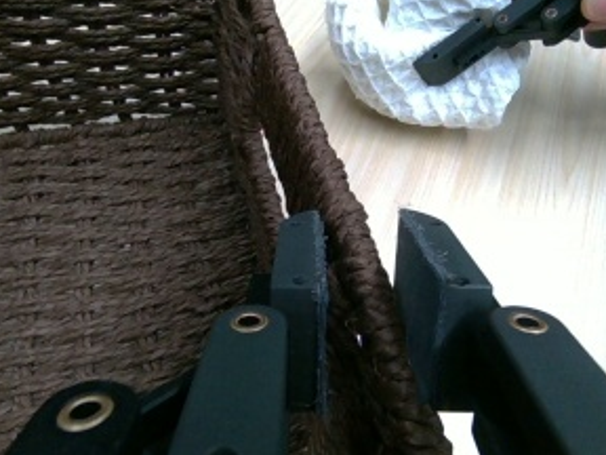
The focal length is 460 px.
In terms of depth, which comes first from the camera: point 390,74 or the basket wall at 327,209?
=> The basket wall at 327,209.
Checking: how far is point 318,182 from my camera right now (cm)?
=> ~11.0 centimetres.
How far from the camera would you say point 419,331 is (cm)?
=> ~8.0 centimetres.
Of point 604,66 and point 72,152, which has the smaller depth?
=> Point 72,152.
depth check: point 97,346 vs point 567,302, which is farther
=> Point 567,302.
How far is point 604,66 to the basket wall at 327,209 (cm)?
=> ~37.3 centimetres.
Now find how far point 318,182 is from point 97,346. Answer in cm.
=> ~14.0 centimetres.
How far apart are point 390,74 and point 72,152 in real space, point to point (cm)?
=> ~17.7 centimetres.
